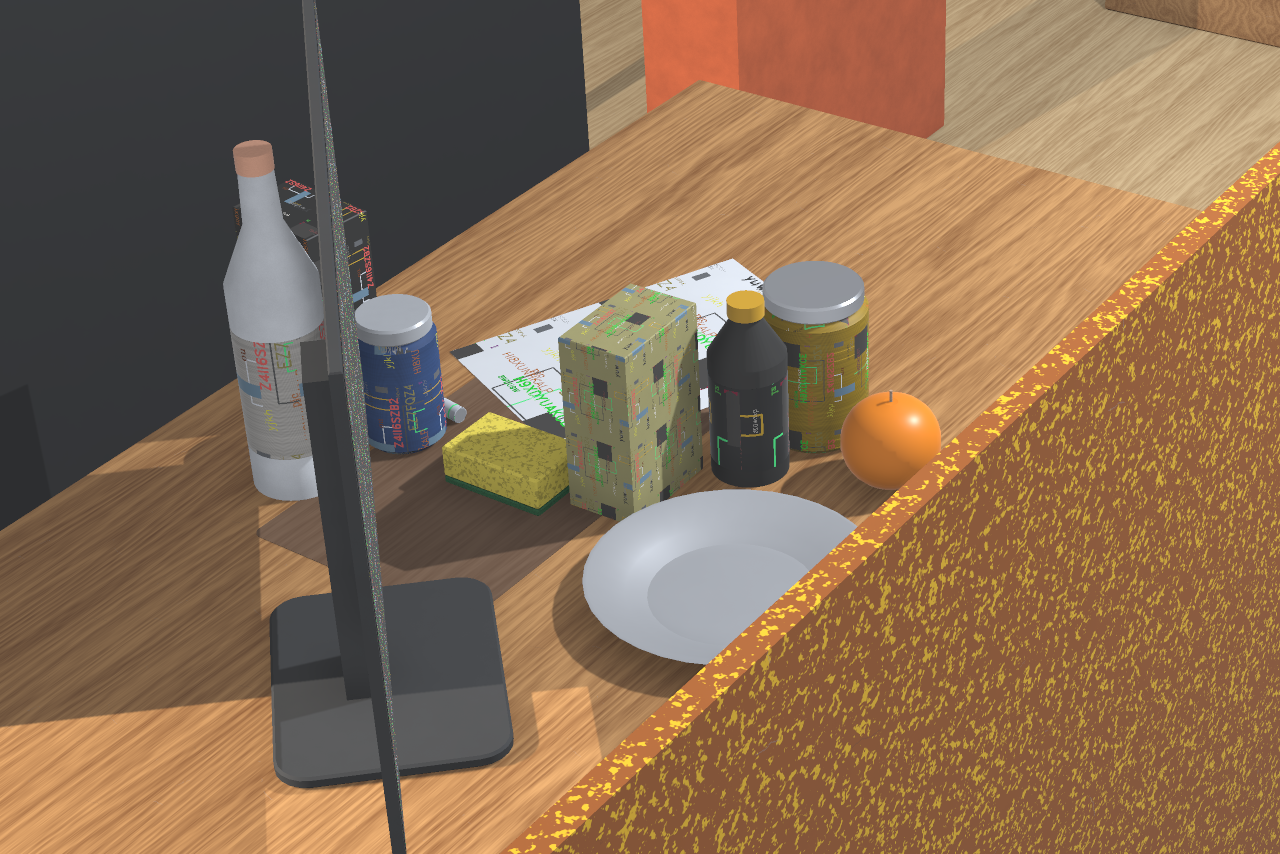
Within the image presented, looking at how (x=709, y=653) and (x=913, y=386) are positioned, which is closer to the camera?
(x=709, y=653)

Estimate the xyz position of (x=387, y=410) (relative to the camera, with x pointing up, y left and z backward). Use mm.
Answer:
(14, 209, -2123)

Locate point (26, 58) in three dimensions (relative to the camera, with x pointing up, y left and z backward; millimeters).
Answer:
(313, 522, -2185)

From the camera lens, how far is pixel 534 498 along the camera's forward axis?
80.96 inches

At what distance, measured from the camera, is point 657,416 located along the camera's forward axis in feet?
6.646

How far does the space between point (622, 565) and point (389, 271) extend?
78.4cm

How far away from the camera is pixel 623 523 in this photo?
201.2 cm

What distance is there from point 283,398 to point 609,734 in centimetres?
41.8

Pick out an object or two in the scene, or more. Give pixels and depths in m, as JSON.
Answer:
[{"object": "box", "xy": [631, 402], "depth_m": 1.987}]

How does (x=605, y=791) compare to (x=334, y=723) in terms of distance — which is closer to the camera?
(x=605, y=791)

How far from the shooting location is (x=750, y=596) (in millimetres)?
1954

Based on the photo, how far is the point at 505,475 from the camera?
2064 mm

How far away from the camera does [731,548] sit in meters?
2.009

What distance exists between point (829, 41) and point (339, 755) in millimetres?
2464

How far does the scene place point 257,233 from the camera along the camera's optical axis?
1.993m

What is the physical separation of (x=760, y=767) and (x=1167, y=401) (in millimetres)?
481

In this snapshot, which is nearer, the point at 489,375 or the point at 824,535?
the point at 824,535

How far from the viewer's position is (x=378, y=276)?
2.663 meters
